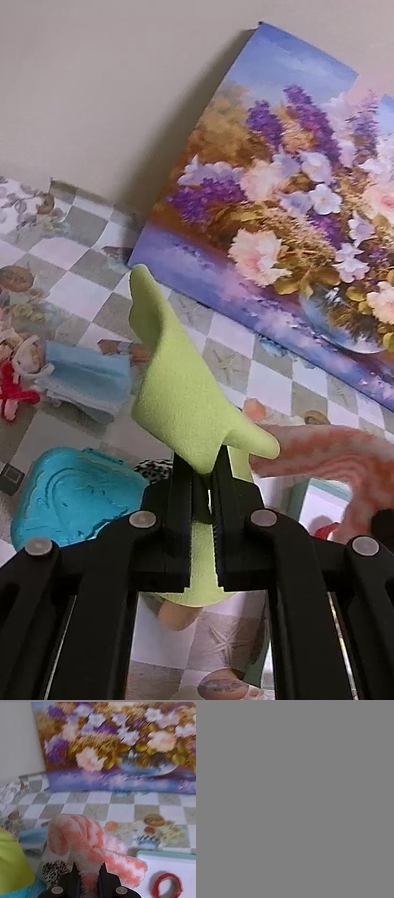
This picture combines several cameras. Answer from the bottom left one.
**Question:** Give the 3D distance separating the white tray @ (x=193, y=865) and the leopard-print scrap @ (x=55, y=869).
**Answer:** Around 27.6 cm.

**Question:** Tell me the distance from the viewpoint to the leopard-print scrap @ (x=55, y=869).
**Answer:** Roughly 24.6 cm.

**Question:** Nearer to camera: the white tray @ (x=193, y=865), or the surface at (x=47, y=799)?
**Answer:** The white tray @ (x=193, y=865).

